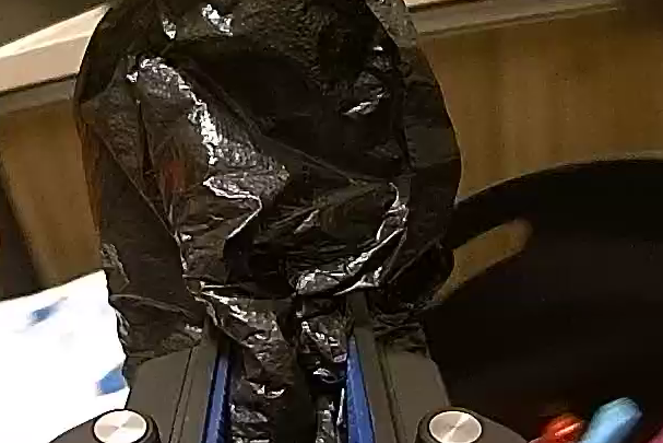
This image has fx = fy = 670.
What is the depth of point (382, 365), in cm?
9.3
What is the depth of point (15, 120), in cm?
93.2
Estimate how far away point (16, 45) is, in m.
1.007
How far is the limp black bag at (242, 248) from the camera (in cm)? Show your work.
Actual span ~ 6.3 cm
Edge pixels: (105, 271), (451, 214)
Span in the image = sqrt((451 - 105)**2 + (271 - 214)**2) = 351 px
Distance = focal length * actual span / span in the image = 670 * 6.3 / 351 = 12.0 cm
